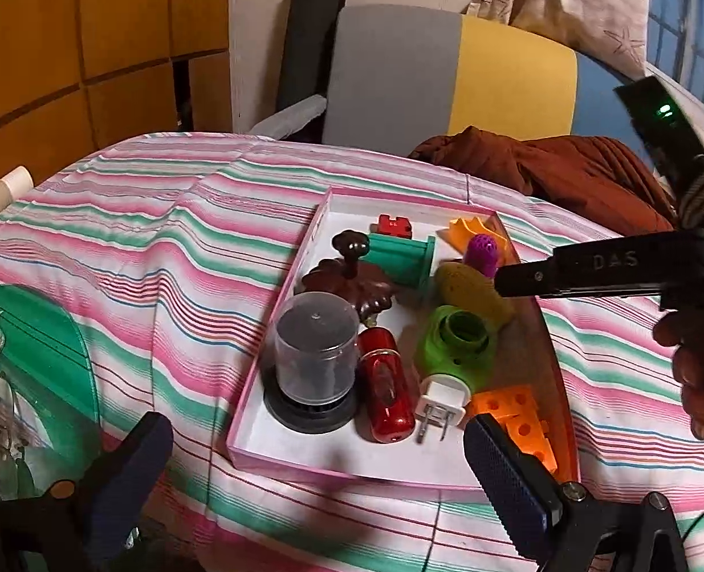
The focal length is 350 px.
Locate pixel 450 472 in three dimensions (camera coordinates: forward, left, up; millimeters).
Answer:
(171, -58, -102)

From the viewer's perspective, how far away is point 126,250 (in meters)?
0.308

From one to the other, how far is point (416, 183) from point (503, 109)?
2.194 feet

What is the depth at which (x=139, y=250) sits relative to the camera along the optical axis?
309 millimetres

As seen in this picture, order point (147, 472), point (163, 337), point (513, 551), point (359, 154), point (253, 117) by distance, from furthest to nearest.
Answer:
point (253, 117)
point (359, 154)
point (163, 337)
point (513, 551)
point (147, 472)

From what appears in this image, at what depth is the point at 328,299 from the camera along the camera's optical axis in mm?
176

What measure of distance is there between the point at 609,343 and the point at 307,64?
1.149 metres

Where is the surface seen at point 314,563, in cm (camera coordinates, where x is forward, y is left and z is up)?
(13.0, 1.5, -13.3)

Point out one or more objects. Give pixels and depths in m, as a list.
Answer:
- glossy red cylinder (383, 388): 0.185 m
- cloth (218, 266): 0.299 m

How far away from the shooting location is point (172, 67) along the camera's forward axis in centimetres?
86.4

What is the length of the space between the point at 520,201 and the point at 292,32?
0.982 meters

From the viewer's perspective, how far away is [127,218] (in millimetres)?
353

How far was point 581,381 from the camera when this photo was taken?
0.232 meters

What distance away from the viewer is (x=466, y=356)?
194 mm

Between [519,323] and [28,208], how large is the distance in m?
0.695

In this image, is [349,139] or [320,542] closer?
[320,542]

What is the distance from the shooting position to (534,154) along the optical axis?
55.5 centimetres

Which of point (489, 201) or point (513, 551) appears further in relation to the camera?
point (489, 201)
